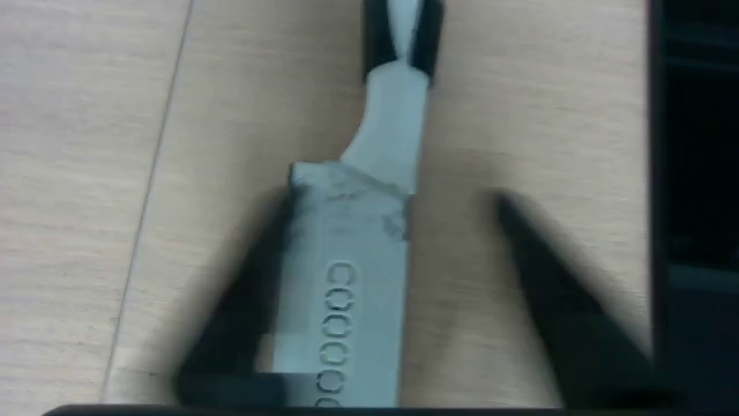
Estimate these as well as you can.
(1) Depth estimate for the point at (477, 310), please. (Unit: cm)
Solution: approx. 14.0 cm
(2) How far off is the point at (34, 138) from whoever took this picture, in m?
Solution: approx. 0.150 m
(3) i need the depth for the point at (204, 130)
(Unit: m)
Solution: approx. 0.151 m
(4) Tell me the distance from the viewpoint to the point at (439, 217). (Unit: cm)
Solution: approx. 14.6 cm
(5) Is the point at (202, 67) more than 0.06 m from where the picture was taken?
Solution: yep
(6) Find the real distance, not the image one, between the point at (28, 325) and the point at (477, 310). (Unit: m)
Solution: approx. 0.163 m
